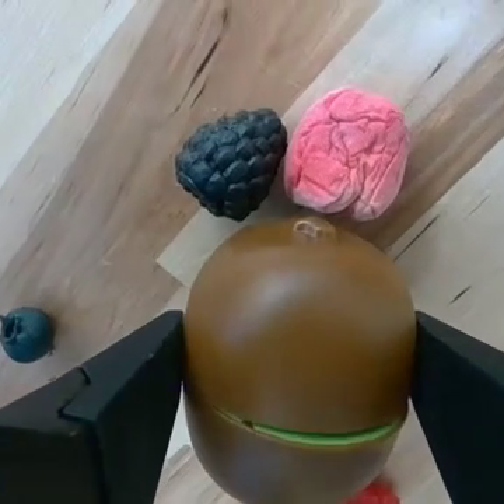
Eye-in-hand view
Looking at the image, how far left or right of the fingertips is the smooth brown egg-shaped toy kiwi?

Left 0.3 cm.

